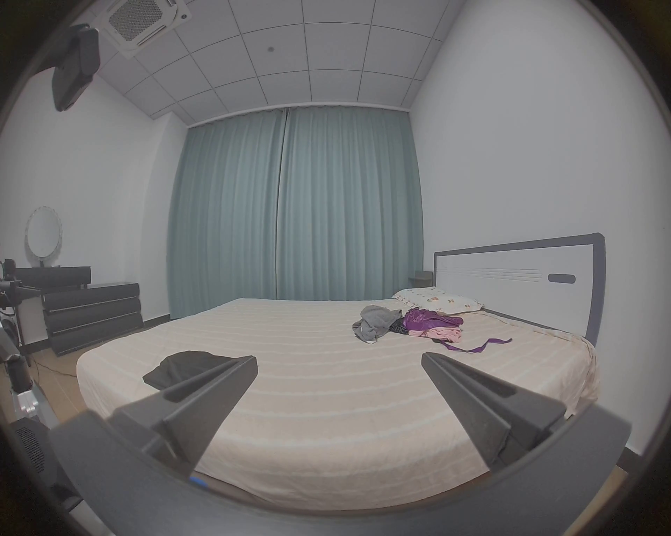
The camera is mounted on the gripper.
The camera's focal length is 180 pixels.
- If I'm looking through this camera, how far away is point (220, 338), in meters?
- 0.697 meters
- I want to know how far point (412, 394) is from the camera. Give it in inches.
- 15.0 inches
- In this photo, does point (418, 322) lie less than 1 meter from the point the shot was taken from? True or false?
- true
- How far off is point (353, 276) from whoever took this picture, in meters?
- 1.988 meters
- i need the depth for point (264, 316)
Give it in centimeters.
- 109.1 centimeters
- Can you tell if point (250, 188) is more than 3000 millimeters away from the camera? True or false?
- false
